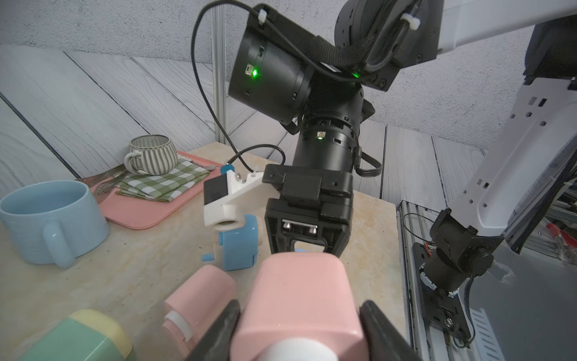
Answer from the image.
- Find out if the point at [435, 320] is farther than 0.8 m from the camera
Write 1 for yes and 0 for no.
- 0
